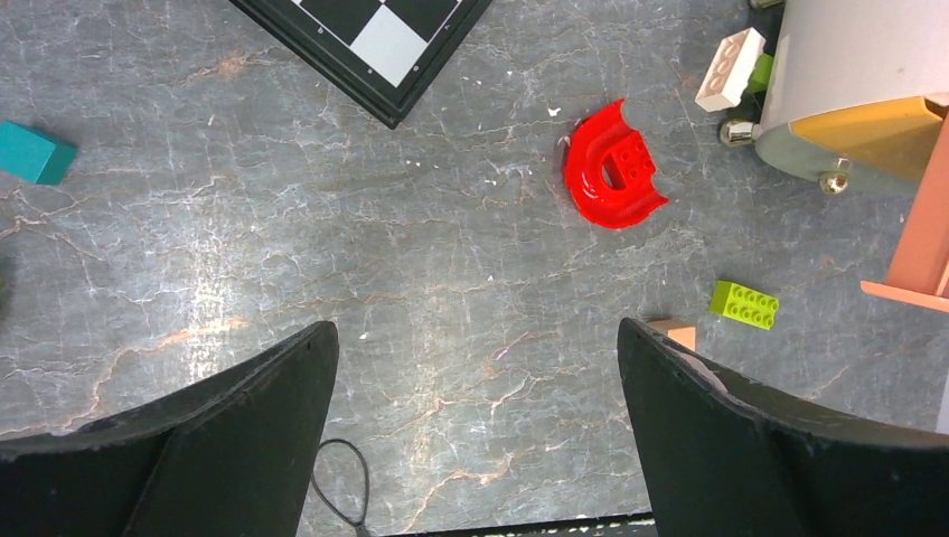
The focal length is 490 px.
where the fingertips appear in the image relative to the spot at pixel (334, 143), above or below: below
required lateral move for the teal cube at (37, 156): left
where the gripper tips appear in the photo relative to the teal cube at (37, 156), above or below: below
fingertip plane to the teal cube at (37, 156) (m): 0.13
